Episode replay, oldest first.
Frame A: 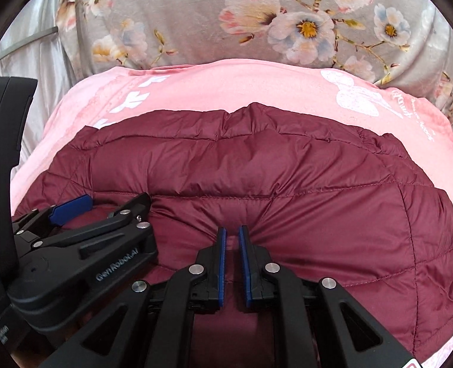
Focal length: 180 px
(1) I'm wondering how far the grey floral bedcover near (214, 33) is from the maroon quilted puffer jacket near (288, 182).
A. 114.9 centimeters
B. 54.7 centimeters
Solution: B
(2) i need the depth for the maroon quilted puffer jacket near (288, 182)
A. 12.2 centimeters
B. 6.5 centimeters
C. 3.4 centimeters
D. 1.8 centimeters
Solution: A
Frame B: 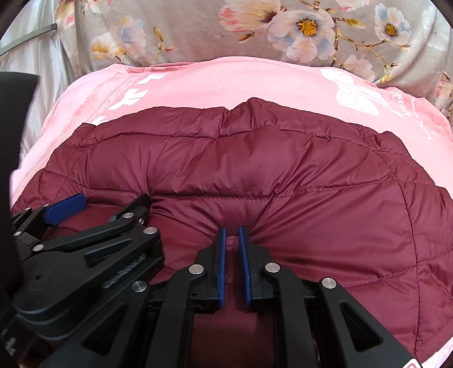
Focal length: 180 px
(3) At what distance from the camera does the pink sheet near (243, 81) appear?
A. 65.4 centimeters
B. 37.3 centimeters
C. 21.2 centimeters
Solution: B
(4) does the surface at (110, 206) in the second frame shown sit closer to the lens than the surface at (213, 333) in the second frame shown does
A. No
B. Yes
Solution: A
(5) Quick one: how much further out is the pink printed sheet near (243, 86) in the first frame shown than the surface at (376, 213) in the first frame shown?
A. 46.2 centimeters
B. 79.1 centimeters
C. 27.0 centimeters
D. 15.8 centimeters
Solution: C
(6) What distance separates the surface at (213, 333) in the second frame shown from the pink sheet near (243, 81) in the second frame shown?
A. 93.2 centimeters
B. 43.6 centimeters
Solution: B
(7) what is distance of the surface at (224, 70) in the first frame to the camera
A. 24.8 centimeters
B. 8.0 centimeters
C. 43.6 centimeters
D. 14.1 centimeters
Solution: C
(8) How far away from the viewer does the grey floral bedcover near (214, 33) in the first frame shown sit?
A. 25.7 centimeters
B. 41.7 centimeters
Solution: B
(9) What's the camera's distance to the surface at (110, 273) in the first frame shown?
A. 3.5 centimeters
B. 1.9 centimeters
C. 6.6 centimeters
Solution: C
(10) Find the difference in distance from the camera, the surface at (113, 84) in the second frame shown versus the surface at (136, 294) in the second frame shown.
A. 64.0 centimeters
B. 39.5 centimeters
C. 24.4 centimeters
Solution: B
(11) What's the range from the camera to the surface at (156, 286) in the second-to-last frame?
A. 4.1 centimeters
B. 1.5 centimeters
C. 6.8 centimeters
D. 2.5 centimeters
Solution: C
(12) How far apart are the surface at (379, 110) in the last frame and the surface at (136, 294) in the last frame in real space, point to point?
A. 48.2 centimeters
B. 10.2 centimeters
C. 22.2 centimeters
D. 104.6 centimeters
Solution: A
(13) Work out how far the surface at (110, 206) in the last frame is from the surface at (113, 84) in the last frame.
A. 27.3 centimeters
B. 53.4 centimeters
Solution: B
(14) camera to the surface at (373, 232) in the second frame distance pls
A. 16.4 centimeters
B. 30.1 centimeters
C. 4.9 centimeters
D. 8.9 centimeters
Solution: D
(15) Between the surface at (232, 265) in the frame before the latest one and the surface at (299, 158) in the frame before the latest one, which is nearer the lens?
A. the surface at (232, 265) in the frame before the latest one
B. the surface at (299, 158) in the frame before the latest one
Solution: A
